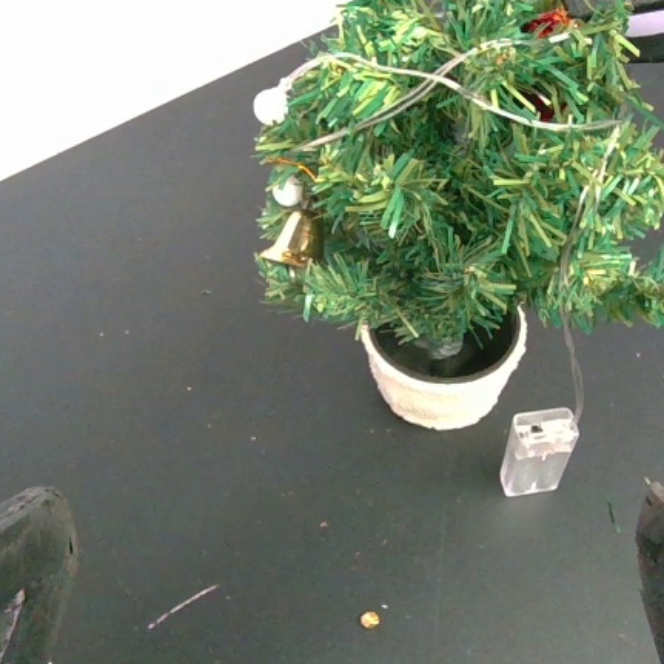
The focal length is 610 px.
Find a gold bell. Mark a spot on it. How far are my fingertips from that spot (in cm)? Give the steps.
Where the fingertips would meet: pixel (358, 523), depth ≈ 9.6 cm
Gold bell: pixel (296, 247), depth ≈ 29.1 cm
Ahead = object depth − fingertip depth = 29.1 − 9.6 = 19.5 cm
Right of the fingertips ≈ -2.9 cm
Down from the fingertips ≈ -6.5 cm
Total distance = √(ahead² + right² + down²) = √(19.5² + (-2.9)² + (-6.5)²) = 20.8 cm
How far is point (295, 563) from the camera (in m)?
0.36
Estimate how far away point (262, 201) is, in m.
0.57
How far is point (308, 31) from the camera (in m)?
0.81
